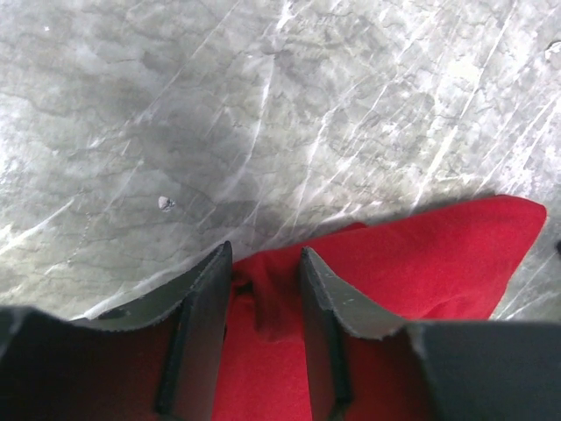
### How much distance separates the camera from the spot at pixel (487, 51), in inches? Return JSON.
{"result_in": 7.5}

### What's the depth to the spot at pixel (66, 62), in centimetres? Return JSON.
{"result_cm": 10.7}

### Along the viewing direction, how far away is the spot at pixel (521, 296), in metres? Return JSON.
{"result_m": 0.373}

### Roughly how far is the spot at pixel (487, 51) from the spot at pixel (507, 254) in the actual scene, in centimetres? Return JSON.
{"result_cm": 12.8}

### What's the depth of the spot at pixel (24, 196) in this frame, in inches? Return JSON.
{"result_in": 4.6}

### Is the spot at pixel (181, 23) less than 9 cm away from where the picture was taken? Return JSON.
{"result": false}

